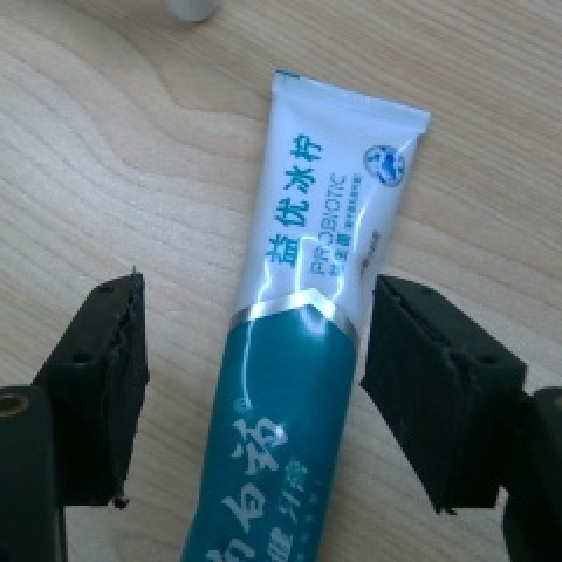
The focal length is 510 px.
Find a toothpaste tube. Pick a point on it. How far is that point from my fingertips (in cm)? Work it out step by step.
Where the fingertips would meet: pixel (254, 310), depth ≈ 11.2 cm
Toothpaste tube: pixel (345, 134), depth ≈ 14.0 cm
Ahead = object depth - fingertip depth = 14.0 - 11.2 = 2.8 cm
Right of the fingertips ≈ 2.7 cm
Down from the fingertips ≈ -4.7 cm
Total distance = sqrt(ahead^2 + right^2 + down^2) = sqrt(2.8^2 + 2.7^2 + (-4.7)^2) = 6.1 cm
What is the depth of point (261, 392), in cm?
12.0
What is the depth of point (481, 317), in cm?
14.1
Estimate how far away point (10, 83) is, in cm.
16.4
